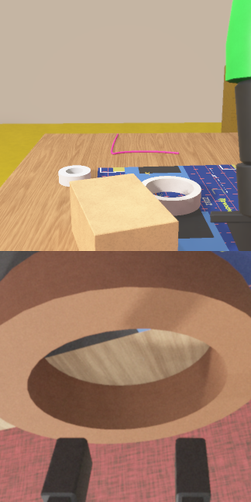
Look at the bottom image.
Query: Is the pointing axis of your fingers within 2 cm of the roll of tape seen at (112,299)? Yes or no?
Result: No
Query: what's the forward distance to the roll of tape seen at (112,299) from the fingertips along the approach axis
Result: 1.3 cm
